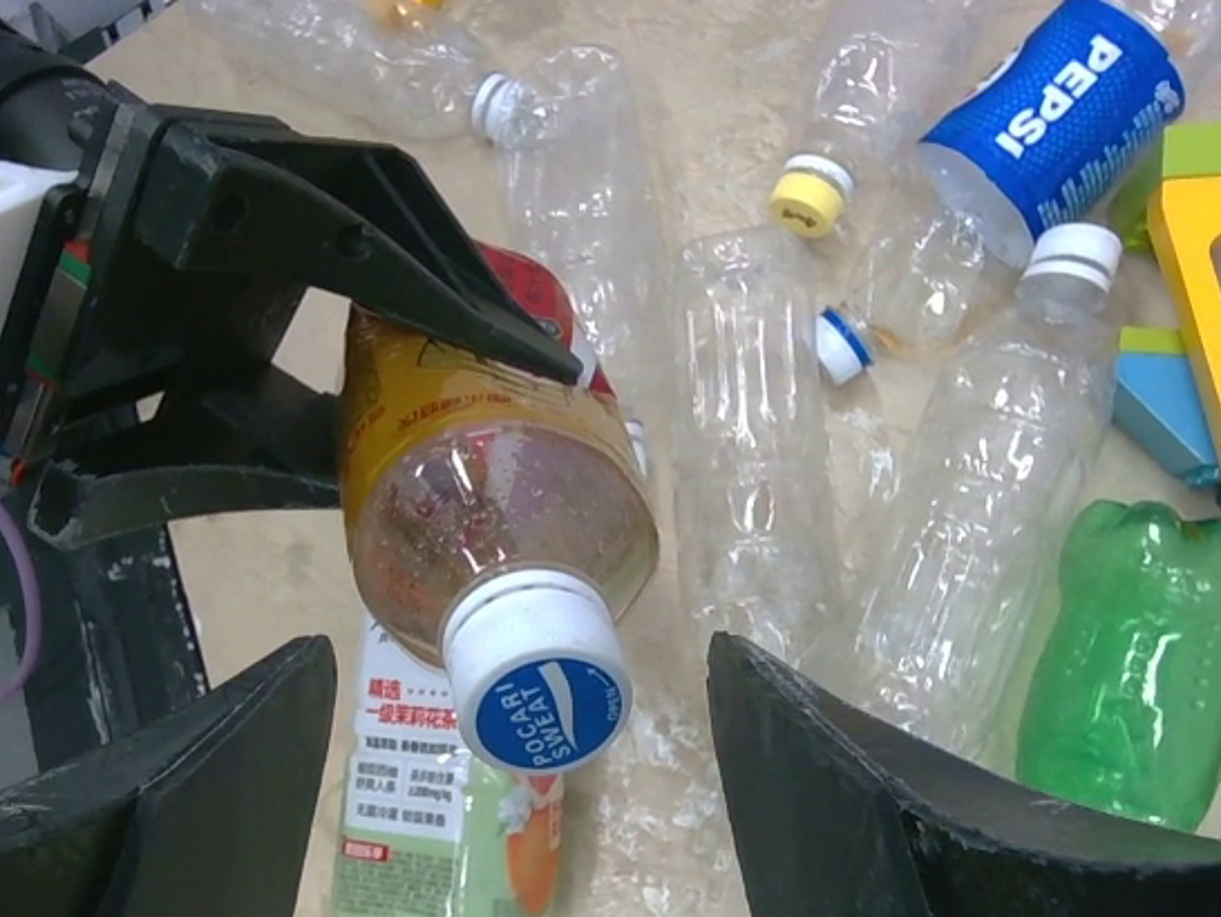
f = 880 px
Operator: Which direction should the white cap at pixel (x=535, y=665) be pushed, away from the camera or toward the camera, so it ends up the same distance from the lens as the yellow cap at pixel (x=808, y=202)?
A. away from the camera B. toward the camera
Robot: A
Operator: If the yellow cap at pixel (x=808, y=202) is towed to the left on screen, is it being pulled toward the white cap at pixel (x=535, y=665)?
A. yes B. no
Robot: A
Operator: Adding atmospheric haze in post, where far objects fade toward gray, which of the yellow cap at pixel (x=808, y=202) or the white cap at pixel (x=535, y=665) would keep more of its original color?
A. the yellow cap B. the white cap
Robot: B
Operator: If columns are counted from the image's right edge, is the white cap at pixel (x=535, y=665)'s column number minus the yellow cap at pixel (x=808, y=202)'s positive or negative?
A. negative B. positive
Robot: B
